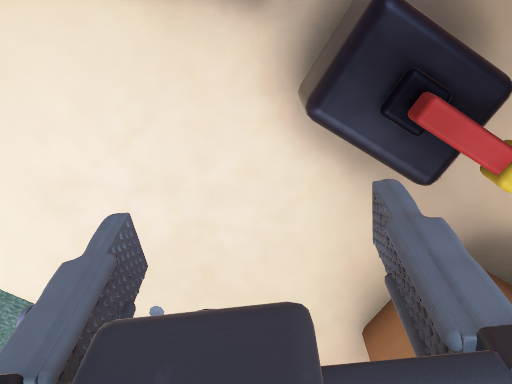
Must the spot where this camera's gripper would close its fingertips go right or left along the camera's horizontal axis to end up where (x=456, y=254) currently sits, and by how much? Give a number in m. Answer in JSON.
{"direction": "right", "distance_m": 0.055}

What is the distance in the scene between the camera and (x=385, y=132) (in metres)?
0.228

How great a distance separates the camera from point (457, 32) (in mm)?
265

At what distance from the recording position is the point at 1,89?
0.932ft

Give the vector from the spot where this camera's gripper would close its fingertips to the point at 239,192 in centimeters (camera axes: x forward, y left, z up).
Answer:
(16.0, 1.2, 1.3)

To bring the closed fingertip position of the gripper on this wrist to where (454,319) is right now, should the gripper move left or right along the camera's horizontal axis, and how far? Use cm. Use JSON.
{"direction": "right", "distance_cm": 4.5}

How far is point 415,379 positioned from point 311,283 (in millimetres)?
297

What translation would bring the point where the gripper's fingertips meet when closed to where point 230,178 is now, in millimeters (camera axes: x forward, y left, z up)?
(155, 19, 25)

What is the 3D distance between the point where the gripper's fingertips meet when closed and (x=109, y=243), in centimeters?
5.5

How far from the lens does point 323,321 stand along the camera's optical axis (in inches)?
14.77

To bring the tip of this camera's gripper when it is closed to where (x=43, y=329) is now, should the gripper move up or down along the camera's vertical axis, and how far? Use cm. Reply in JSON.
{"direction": "down", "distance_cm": 2.2}

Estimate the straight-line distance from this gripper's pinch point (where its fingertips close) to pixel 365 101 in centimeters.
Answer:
11.1

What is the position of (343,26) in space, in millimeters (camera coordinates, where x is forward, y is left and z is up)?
(237, -53, 101)

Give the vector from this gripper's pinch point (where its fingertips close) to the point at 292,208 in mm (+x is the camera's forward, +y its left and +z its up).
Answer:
(166, -32, 0)

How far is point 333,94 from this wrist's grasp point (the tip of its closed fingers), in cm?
10.3

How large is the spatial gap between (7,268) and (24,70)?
0.183 meters

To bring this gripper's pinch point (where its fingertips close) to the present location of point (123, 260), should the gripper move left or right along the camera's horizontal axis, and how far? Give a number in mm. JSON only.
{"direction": "left", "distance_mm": 48}

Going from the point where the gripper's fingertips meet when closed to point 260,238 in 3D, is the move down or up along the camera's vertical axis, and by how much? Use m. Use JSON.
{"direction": "down", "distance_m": 0.026}

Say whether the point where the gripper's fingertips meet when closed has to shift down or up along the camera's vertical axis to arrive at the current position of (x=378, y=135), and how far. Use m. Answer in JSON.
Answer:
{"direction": "up", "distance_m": 0.047}

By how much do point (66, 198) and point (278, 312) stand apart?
31.3cm
